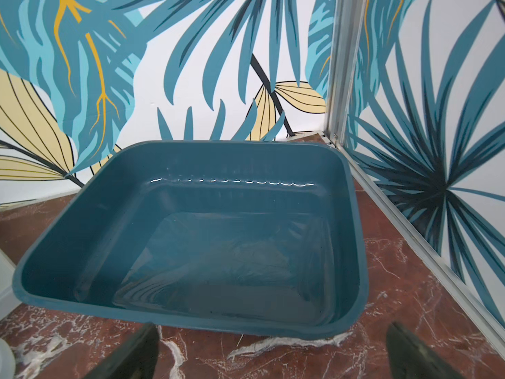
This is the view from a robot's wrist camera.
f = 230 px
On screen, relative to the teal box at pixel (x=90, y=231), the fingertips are lower.
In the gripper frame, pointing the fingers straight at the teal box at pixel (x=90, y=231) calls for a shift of 24.2 centimeters left and 8.3 centimeters down.
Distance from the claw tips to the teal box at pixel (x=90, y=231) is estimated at 32.2 centimeters.
